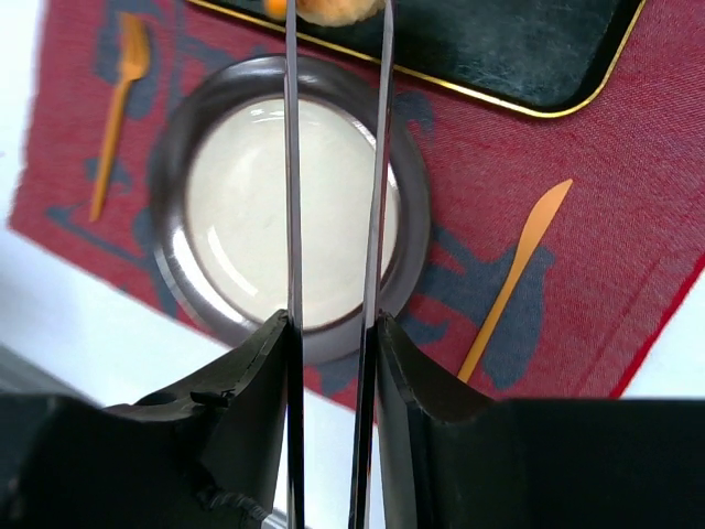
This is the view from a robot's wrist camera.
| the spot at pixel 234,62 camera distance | 32.3 centimetres |
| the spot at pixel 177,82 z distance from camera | 34.0 centimetres |
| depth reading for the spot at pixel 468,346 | 31.8 centimetres |
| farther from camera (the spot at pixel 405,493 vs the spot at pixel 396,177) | the spot at pixel 396,177 |
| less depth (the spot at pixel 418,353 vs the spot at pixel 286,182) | the spot at pixel 418,353 |
